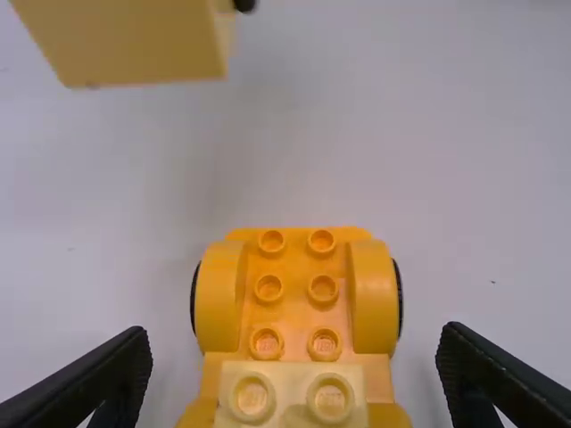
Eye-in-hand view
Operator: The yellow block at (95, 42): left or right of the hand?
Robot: Left.
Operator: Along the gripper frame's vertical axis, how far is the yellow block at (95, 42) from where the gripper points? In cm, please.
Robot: 7.4 cm up.
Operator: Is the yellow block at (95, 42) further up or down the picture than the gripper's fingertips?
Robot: Up.
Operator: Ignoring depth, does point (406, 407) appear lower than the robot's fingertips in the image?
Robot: Yes.
